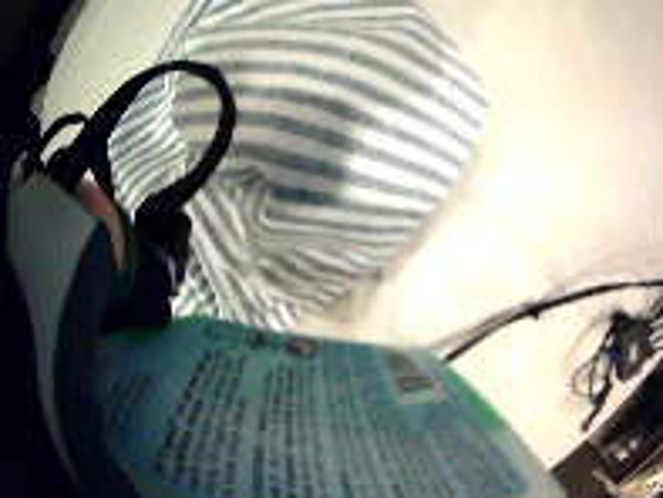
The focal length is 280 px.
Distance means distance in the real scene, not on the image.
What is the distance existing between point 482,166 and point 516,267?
0.090m

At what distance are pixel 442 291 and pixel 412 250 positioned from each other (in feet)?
0.138

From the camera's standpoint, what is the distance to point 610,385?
0.205m

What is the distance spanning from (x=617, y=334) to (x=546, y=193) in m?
0.219

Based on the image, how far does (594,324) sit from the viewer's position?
0.647 ft

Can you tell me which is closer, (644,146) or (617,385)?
(644,146)

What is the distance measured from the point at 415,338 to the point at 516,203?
13.9 centimetres

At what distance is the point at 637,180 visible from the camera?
137mm

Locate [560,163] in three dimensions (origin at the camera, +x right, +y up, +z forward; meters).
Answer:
(0.176, 0.068, 0.156)

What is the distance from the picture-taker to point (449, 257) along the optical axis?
0.196m

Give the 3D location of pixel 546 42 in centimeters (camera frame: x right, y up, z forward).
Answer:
(15.8, 17.4, 13.0)

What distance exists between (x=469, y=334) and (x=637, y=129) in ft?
0.875

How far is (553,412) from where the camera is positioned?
0.248 meters

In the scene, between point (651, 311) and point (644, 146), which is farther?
point (651, 311)

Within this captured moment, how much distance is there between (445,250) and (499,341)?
116mm

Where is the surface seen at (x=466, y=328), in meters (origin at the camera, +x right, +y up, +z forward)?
(0.109, -0.071, 0.210)

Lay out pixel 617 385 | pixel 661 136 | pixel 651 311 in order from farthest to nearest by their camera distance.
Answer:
pixel 617 385, pixel 651 311, pixel 661 136

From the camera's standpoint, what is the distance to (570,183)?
0.158 metres

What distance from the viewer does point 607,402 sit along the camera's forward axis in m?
0.259

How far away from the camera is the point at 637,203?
0.469ft

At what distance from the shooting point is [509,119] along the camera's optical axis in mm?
158

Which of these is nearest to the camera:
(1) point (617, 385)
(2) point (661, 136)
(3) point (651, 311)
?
(2) point (661, 136)
